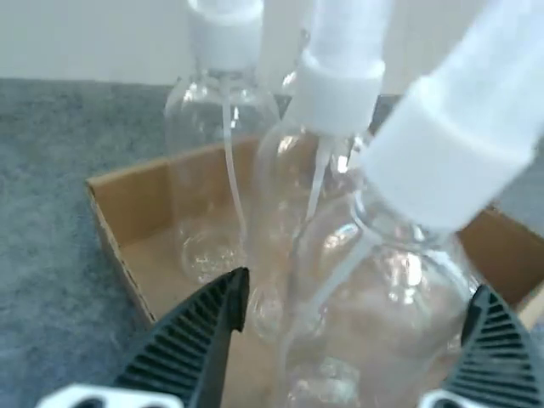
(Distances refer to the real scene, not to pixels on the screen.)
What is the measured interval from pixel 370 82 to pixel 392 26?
267mm

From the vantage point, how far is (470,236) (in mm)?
192

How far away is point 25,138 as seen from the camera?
0.828ft

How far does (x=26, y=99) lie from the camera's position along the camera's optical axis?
0.949 ft

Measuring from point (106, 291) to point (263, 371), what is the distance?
0.257 feet

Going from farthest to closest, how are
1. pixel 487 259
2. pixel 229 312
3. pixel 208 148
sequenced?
pixel 487 259 > pixel 208 148 > pixel 229 312

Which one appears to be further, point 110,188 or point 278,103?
point 278,103

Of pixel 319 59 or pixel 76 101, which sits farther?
pixel 76 101

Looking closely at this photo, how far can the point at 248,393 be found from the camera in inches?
5.69

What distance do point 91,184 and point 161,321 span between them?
9.4 cm

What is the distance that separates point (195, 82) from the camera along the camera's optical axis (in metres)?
0.125

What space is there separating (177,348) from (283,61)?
0.289 metres

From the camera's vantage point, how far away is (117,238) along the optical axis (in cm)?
18.5

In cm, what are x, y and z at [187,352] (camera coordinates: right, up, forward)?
(-2.1, -3.3, 8.7)

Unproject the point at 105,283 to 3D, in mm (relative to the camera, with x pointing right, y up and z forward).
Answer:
(-80, -36, 175)

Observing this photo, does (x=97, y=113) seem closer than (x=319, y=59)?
No

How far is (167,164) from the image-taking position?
0.179m

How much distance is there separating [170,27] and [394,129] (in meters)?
0.288

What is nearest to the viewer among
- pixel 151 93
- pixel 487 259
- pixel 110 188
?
pixel 110 188

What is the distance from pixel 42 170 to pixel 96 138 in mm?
42

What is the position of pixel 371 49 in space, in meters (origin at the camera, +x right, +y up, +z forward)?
(0.020, 0.035, 0.087)

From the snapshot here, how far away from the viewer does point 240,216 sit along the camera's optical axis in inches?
7.83

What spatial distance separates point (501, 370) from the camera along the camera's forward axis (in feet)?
0.263
